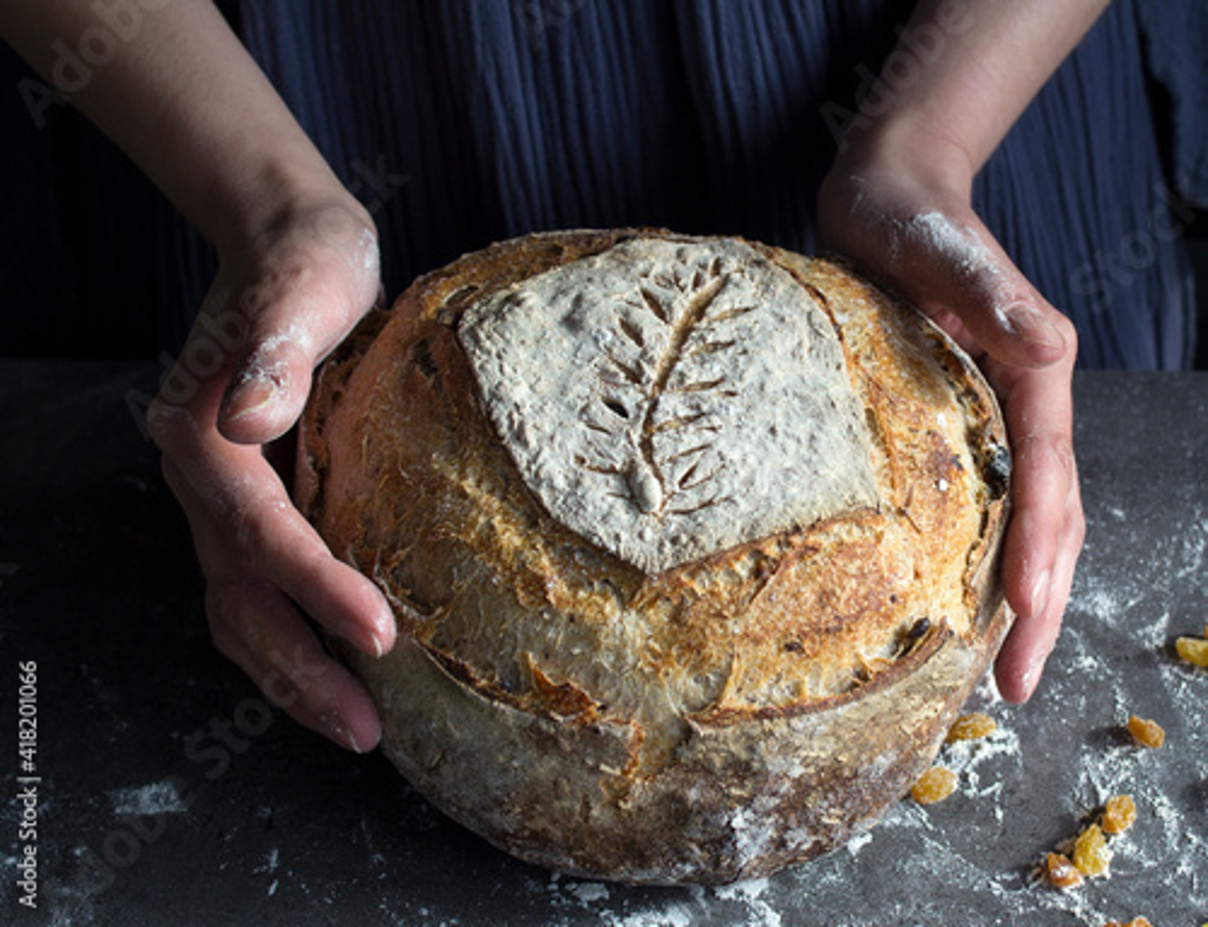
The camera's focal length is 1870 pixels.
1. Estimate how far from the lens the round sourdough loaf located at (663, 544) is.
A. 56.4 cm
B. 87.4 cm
A. 56.4 cm
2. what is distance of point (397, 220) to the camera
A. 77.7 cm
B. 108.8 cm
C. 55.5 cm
A. 77.7 cm
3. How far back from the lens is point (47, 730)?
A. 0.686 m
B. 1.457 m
A. 0.686 m
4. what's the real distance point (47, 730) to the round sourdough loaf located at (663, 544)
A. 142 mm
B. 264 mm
B. 264 mm
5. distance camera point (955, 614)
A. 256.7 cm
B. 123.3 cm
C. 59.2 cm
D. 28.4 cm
C. 59.2 cm
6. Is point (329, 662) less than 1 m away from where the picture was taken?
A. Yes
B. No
A. Yes
